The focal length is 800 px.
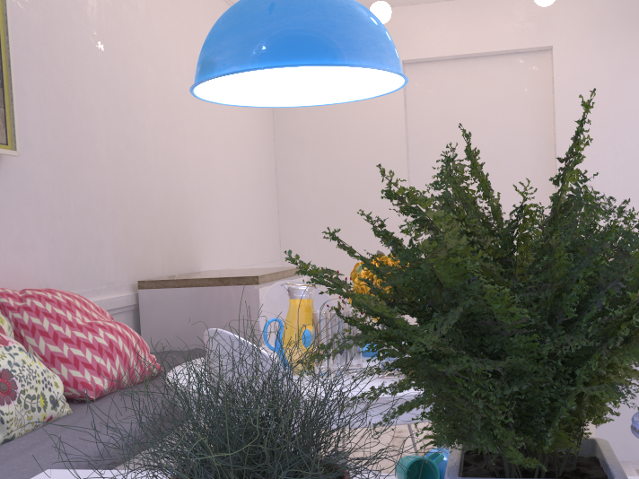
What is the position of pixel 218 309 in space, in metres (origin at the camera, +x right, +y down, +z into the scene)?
(-0.51, 0.35, 4.04)

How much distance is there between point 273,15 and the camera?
187cm

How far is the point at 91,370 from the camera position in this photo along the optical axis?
110 inches

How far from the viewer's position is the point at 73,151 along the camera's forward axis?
3.66m

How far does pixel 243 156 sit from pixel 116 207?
2.22 meters

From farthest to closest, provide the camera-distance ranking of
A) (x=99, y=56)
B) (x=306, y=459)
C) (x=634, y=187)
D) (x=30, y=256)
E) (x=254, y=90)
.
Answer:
(x=634, y=187) > (x=99, y=56) > (x=30, y=256) > (x=254, y=90) > (x=306, y=459)

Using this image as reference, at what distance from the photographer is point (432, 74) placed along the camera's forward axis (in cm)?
690

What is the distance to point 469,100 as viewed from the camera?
269 inches

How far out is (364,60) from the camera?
1.88m

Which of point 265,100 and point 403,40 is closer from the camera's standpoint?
point 265,100

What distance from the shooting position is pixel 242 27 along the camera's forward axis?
1.89m

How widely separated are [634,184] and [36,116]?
4818 mm

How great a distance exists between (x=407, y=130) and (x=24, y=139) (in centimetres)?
420

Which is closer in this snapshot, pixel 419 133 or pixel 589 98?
pixel 589 98

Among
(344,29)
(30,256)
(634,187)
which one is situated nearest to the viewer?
(344,29)

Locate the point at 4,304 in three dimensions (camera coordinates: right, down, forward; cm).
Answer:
(-113, 23, 286)

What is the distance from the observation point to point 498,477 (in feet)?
2.53

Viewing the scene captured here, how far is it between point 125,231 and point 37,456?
2144 mm

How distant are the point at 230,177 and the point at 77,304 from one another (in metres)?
2.91

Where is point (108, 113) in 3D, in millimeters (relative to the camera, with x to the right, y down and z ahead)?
(-1057, -629, 4019)

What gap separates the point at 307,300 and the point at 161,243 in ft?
8.05

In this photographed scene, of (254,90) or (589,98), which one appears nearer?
(254,90)

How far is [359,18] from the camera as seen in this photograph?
1.92m
